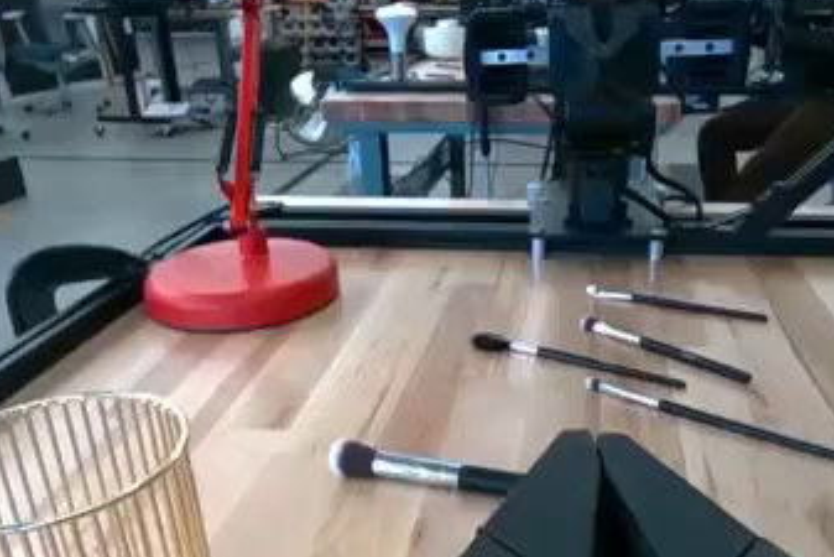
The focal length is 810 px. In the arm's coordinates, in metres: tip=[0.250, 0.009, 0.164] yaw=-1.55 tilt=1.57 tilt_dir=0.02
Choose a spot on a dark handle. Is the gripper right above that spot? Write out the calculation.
Dark handle: at (671, 407)
Where the gripper would land: below the picture
Offset right in the picture ≈ 0.070 m
Offset up in the picture ≈ 0.338 m
Picture right, in the arm's axes = (cos(yaw), sin(yaw)) = (cos(-1.55), sin(-1.55)) = (0.021, -1.000)
Picture up, in the arm's axes = (-sin(yaw), cos(yaw)) = (1.000, 0.021)
Move = offset right × picture right + offset up × picture up = 0.070 × (0.021, -1.000) + 0.338 × (1.000, 0.021) = (0.339, -0.063) m
New position = tip + move = (0.250, 0.009) + (0.339, -0.063) = (0.589, -0.054) m
Distance to move = √(0.339² + (-0.063)²) = 0.345 m
Lined up (within 0.02 m)? 0.345 ≥ 0.02, so no
